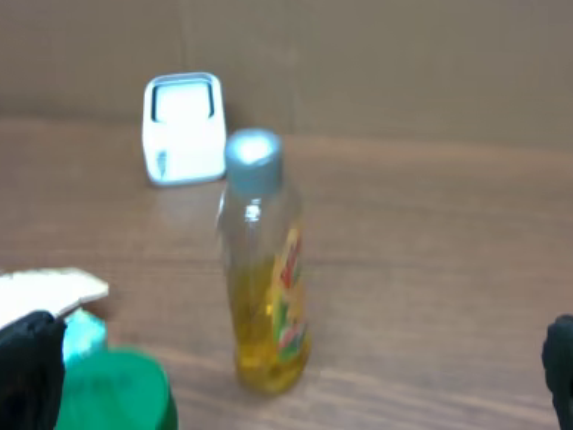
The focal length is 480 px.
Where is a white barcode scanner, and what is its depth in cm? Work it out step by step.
Pixel: (183, 114)
Edge pixels: (143, 132), (225, 125)
Apparent size = sqrt((225 - 143)**2 + (132 - 125)**2) = 82 px
Physical size ~ 9.0 cm
Distance = focal length * physical size / apparent size = 480 * 9.0 / 82 = 52.7 cm
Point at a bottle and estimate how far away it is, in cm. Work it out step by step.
Pixel: (259, 210)
Edge pixels: (224, 263), (299, 258)
Apparent size = sqrt((299 - 224)**2 + (263 - 258)**2) = 75 px
Physical size ~ 4.2 cm
Distance = focal length * physical size / apparent size = 480 * 4.2 / 75 = 26.9 cm
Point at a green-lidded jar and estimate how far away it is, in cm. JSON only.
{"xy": [115, 395], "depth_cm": 21.0}
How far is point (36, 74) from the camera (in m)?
0.715
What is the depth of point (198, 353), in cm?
33.2
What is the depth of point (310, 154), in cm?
60.7
